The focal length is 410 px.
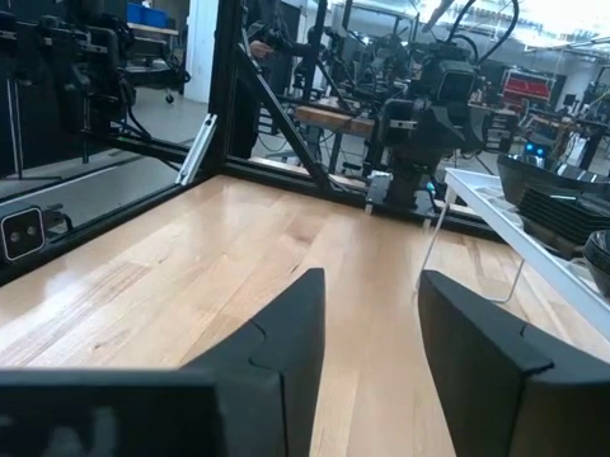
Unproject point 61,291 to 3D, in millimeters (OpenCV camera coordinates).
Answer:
(-223, 58, 392)

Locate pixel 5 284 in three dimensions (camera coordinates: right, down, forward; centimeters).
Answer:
(-27.9, 5.3, 40.1)

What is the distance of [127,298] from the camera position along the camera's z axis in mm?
397

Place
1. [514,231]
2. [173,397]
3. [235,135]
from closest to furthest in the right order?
[173,397], [514,231], [235,135]

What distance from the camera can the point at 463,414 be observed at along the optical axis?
7.7cm

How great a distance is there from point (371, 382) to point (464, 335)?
0.964 feet

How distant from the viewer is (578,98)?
369.6 cm

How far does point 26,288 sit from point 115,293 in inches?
2.93

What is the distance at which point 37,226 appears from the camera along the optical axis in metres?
0.419

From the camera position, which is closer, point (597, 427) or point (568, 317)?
point (597, 427)

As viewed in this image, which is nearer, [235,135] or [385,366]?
[385,366]

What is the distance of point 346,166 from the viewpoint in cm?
85.2

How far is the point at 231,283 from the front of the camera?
1.484 feet

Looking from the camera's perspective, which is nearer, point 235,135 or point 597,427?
point 597,427

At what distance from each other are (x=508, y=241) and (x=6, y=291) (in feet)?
1.396

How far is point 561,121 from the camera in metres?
3.691

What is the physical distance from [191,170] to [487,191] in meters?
0.513

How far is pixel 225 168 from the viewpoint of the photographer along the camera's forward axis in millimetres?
840

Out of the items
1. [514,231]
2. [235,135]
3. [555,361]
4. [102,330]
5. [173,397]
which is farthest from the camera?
[235,135]

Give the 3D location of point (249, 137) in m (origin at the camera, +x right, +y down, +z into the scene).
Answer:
(-0.115, -0.192, 0.881)

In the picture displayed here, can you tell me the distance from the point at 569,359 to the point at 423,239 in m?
0.632

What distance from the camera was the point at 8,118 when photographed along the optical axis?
1937mm

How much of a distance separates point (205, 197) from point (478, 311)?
64.2 centimetres
